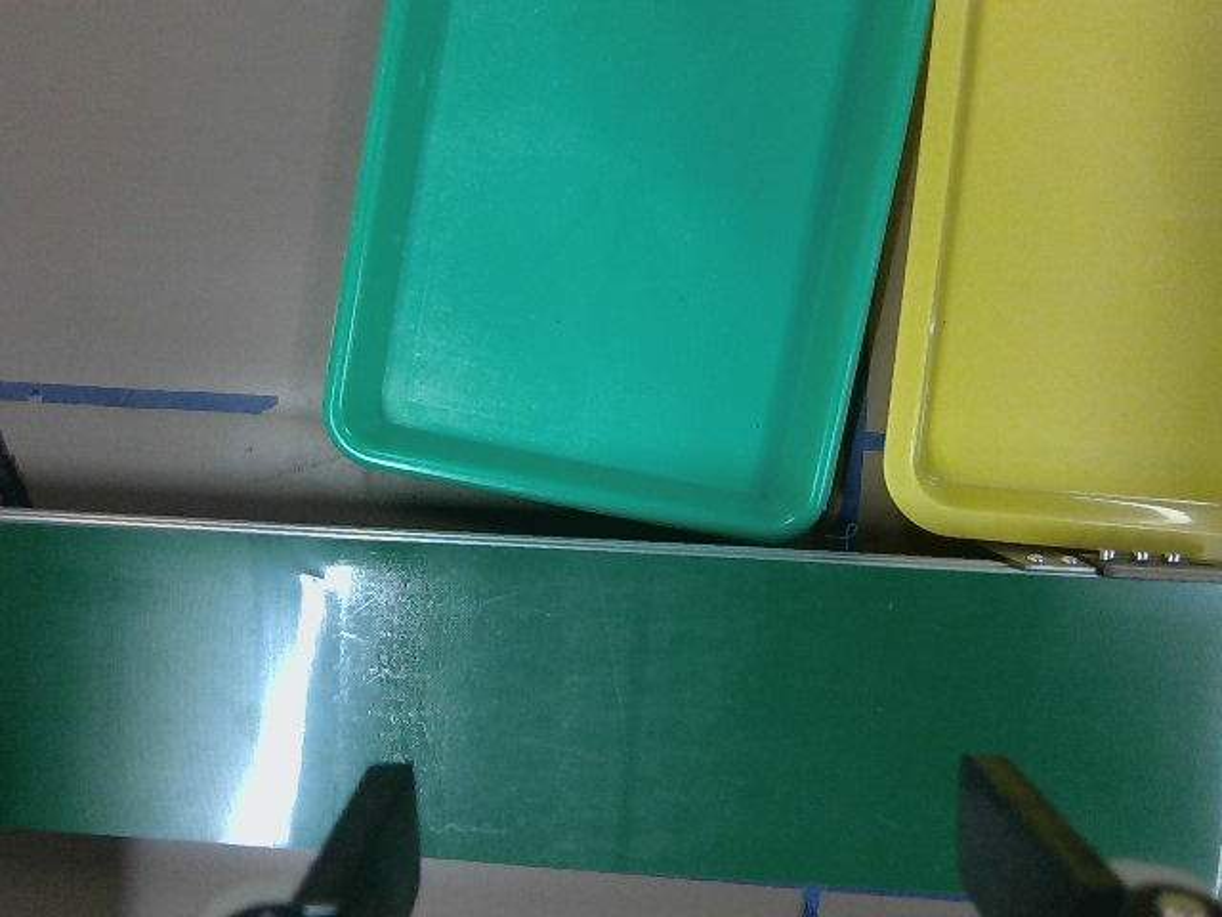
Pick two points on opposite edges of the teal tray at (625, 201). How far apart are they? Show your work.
Actual span ≈ 25.0 cm
Edges: (360, 191), (874, 275)
Span in pixels = √((874 - 360)² + (275 - 191)²) = 521 px
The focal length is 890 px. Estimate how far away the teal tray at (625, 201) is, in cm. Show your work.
Distance = focal length × actual span / span in pixels = 890 × 25.0 / 521 = 42.7 cm
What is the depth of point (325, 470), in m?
0.467
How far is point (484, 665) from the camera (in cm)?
40.0
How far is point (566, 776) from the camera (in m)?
0.404
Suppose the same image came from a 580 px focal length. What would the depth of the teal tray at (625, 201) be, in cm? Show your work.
Distance = focal length × actual span / span in pixels = 580 × 25.0 / 521 = 27.8 cm
